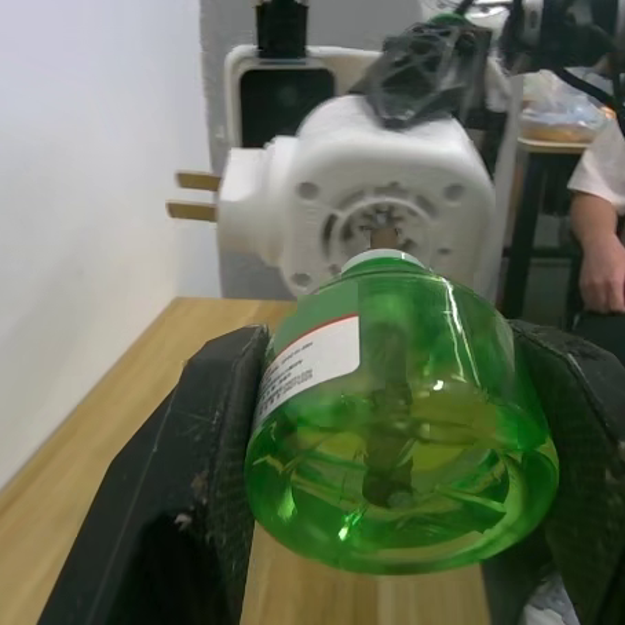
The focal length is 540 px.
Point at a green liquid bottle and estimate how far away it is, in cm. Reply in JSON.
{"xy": [379, 380], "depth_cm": 6.9}
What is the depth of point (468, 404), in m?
0.068
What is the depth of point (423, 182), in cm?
11.8
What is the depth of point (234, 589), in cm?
6.6
